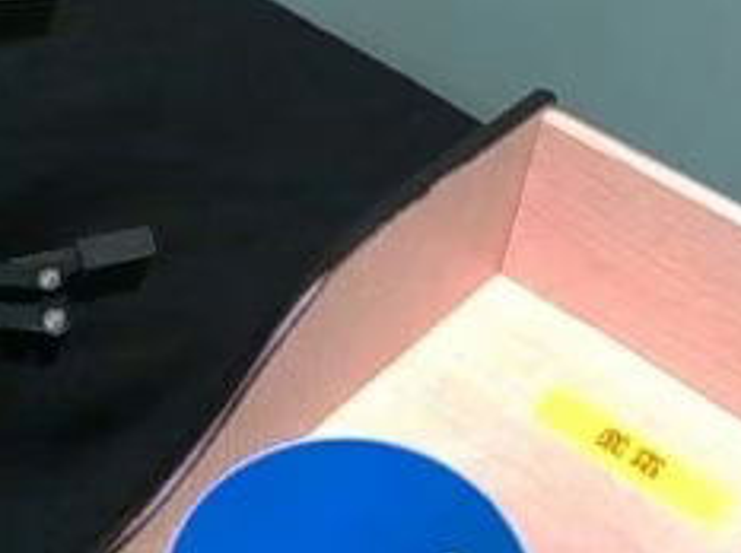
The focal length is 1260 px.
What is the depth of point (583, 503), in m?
0.28
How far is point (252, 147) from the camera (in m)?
0.51
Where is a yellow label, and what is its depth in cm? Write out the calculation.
Location: (640, 459)
Endpoints: (543, 400), (734, 514)
Apparent span = √((734 - 543)² + (514 - 400)²) = 222 px
Real span ≈ 5.1 cm
Distance from the camera = focal length × real span / apparent span = 1260 × 5.1 / 222 = 28.9 cm
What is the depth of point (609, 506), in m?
0.28
